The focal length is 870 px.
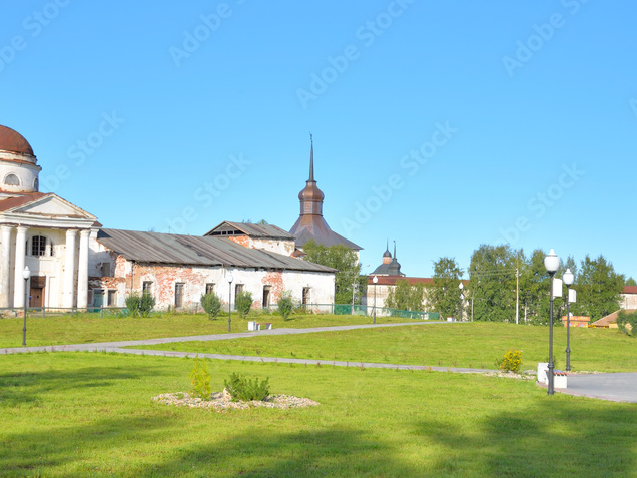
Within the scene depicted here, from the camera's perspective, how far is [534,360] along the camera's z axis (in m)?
32.7

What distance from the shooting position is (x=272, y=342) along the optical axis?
3546 centimetres

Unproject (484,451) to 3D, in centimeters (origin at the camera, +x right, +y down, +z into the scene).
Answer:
(218, 280, 1169)

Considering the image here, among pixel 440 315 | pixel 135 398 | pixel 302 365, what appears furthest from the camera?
pixel 440 315

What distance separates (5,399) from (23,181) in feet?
143

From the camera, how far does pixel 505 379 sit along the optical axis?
23.1 meters

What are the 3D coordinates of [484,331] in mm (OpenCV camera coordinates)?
(9022, 5015, 48077)

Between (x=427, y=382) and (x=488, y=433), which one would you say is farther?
(x=427, y=382)

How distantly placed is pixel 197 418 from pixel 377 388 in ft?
21.3

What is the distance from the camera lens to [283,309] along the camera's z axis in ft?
168

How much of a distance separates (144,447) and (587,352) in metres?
31.3

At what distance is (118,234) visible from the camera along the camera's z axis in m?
63.0

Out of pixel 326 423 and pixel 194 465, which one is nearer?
pixel 194 465

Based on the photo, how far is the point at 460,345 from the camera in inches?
1556

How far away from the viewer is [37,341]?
33.0 meters

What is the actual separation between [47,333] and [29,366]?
15.1 metres

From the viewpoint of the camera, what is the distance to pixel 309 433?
41.7ft

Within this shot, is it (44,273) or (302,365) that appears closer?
(302,365)

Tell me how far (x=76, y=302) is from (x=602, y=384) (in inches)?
1513

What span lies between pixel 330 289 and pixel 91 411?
56.8 meters

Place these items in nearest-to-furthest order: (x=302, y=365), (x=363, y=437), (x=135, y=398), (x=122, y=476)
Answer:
1. (x=122, y=476)
2. (x=363, y=437)
3. (x=135, y=398)
4. (x=302, y=365)

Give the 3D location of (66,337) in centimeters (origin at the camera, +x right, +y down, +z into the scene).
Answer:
(-1032, 402, 3545)

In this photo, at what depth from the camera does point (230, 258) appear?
65070 mm
